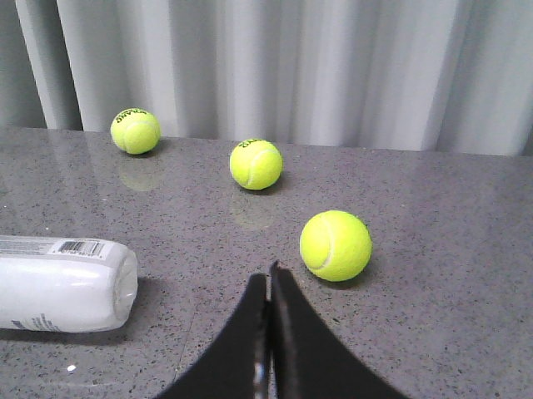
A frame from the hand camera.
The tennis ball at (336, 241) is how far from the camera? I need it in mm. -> 366 mm
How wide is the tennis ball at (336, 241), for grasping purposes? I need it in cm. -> 6.6 cm
